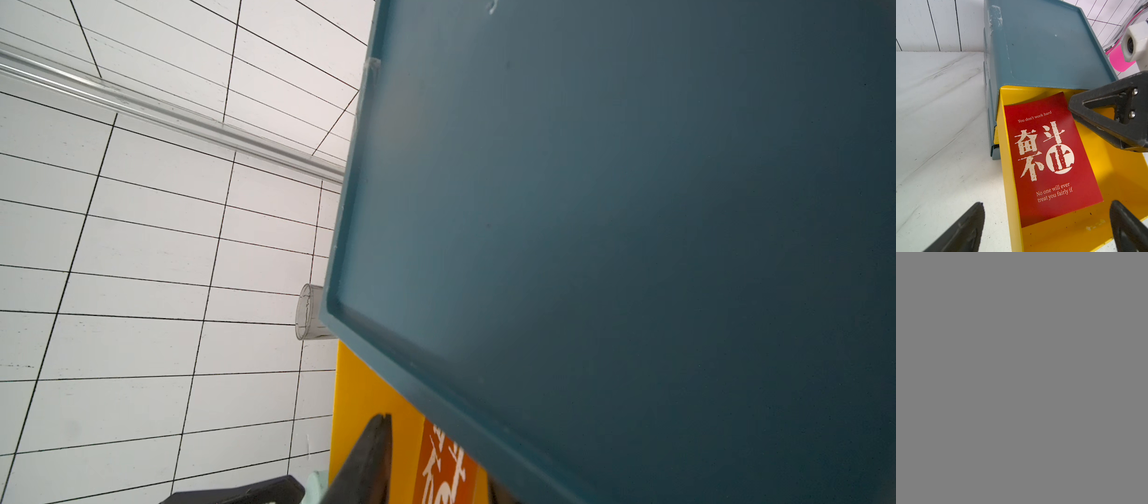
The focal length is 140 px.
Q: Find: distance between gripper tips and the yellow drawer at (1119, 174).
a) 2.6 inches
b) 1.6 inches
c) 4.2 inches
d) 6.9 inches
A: d
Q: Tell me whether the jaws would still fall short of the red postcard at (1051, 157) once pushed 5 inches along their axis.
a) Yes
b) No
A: b
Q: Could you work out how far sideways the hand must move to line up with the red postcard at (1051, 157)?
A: Right by 0.4 inches.
